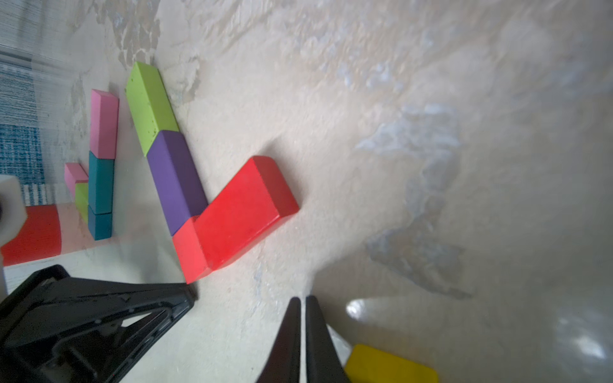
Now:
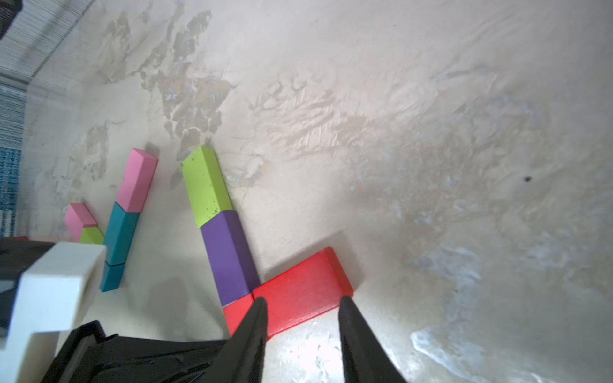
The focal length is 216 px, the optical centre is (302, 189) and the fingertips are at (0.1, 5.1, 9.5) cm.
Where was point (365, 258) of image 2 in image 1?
[308, 154]
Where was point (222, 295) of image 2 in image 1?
[171, 229]
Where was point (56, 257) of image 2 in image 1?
out of view
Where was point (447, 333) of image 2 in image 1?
[410, 235]
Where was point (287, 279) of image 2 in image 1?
[224, 198]
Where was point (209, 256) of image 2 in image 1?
[156, 186]
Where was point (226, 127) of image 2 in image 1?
[165, 36]
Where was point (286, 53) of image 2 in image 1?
out of view
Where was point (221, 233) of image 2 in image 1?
[162, 157]
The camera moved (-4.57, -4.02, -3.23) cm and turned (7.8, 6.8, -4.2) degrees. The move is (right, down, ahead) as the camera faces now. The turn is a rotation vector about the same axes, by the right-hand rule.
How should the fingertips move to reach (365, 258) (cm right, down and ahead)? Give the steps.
In image 1: (308, 154)
Lens distortion: small
With the camera's turn undone = (308, 154) rotated by (-7.8, -6.8, 4.2) degrees = (284, 183)
Disparity in x = 284 - 365 = -81 px
Pixels from centre = 284 - 302 = -18 px
Depth = (focal length * move right - pixels from centre * move ahead) / disparity = (216 * (-4.57) - (-18) * (-3.23)) / (-81) = (-987.12 - 58.14) / (-81) = -1045.26 / (-81) = 12.9 cm
Right of the camera: about 3.8 cm
Down from the camera: about 3.8 cm
From the fingertips = (right, down, depth) - fingertips = (3.8, 3.8, 12.9) - (0.1, 5.1, 9.5) = (3.7, -1.3, 3.4) cm
Between the fingers? no
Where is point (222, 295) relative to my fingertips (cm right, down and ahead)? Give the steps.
In image 1: (171, 229)
Lens distortion: small
With the camera's turn undone = (171, 229) rotated by (-7.8, -6.8, 4.2) degrees = (123, 253)
Disparity in x = 123 - 222 = -99 px
Pixels from centre = 123 - 302 = -179 px
Depth = (focal length * move right - pixels from centre * move ahead) / disparity = (216 * (-4.57) - (-179) * (-3.23)) / (-99) = (-987.12 - 578.17) / (-99) = -1565.29 / (-99) = 15.8 cm
Right of the camera: about -5.9 cm
Down from the camera: about 7.2 cm
From the fingertips = (right, down, depth) - fingertips = (-5.9, 7.2, 15.8) - (0.1, 5.1, 9.5) = (-6.0, 2.1, 6.3) cm
Between the fingers? no
